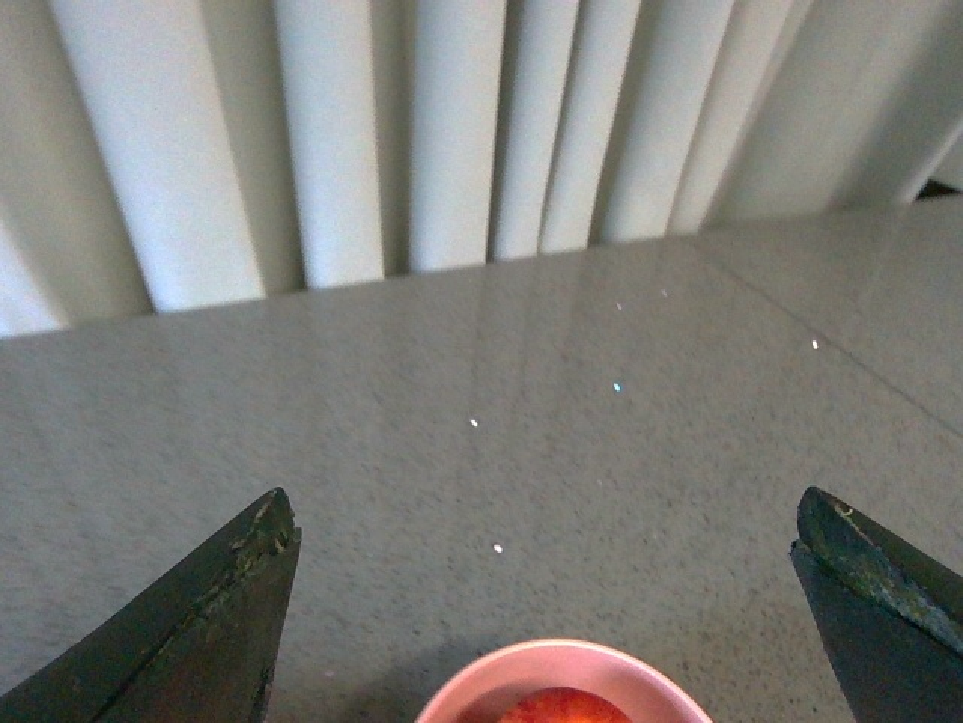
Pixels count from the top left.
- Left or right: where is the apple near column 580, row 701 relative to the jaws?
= right
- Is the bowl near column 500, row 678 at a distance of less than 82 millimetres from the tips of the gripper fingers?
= no
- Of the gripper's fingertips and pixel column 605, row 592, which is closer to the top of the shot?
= the gripper's fingertips
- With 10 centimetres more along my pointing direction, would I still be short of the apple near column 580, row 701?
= no
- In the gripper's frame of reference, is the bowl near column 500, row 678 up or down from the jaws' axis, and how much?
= down by 159 millimetres
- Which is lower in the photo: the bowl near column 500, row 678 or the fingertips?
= the bowl near column 500, row 678
